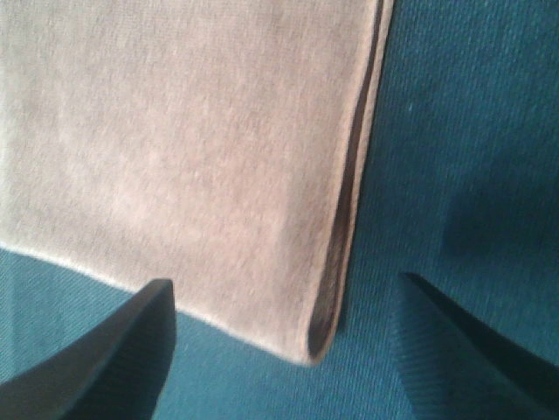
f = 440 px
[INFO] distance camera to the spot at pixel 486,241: 139 mm.
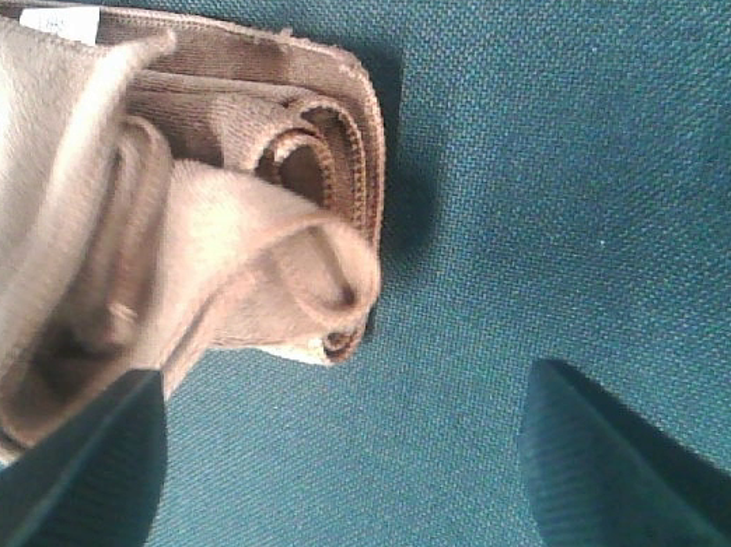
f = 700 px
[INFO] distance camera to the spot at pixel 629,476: 86 mm.
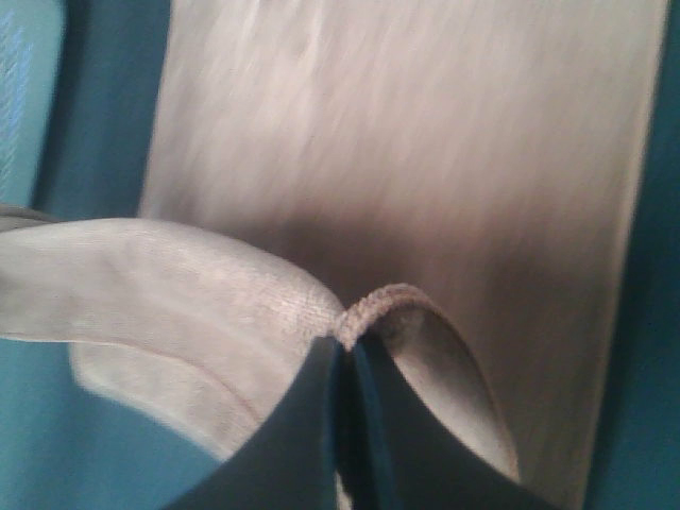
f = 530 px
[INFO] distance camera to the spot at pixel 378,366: 99 mm.
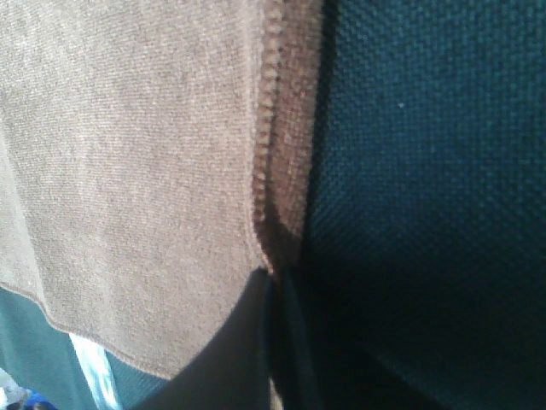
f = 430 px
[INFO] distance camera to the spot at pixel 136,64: 138 mm.
